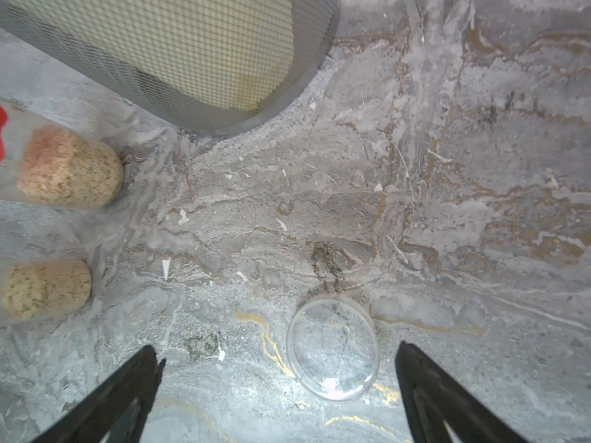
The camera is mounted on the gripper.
Wrist image vertical direction from the gripper's centerline for the jar seen at <10, 155> = Up.
L/R offset from the gripper to the jar seen at <10, 155> = Left: 20cm.
jaw tips to the jar seen at <10, 155> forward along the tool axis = 12cm.
